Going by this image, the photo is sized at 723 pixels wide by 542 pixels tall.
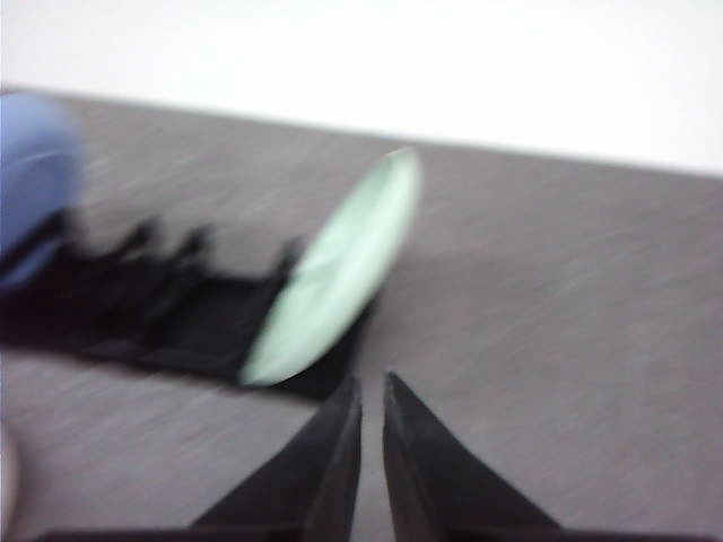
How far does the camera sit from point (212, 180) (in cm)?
66.1

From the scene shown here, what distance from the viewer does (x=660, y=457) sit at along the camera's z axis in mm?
376

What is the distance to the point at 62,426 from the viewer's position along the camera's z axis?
38.3 centimetres

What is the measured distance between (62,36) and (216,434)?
751 mm

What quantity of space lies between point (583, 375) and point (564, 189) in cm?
30.7

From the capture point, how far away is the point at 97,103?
32.56 inches

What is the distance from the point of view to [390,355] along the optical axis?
44.5 cm

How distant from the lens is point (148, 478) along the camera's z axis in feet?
1.163

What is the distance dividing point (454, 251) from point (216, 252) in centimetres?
25.8

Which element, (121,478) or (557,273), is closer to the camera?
(121,478)

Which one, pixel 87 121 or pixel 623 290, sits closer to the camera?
pixel 623 290

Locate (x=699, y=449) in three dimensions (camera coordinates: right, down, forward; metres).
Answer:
(0.245, 0.135, 0.382)

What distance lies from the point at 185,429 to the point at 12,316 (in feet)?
0.625

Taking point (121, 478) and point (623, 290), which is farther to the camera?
point (623, 290)

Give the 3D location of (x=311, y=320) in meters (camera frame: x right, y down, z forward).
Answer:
(-0.036, 0.030, 0.305)

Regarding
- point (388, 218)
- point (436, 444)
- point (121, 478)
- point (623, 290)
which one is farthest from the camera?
point (623, 290)

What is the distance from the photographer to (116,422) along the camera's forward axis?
0.387 metres

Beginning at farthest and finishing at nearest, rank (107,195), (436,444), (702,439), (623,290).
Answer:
(107,195)
(623,290)
(702,439)
(436,444)

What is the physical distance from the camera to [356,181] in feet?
2.194

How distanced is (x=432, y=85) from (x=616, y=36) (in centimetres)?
23.5

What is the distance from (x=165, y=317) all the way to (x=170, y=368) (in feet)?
0.159

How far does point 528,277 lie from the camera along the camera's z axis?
52.9cm

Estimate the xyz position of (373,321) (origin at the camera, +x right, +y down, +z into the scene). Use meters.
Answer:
(0.002, 0.048, 0.476)
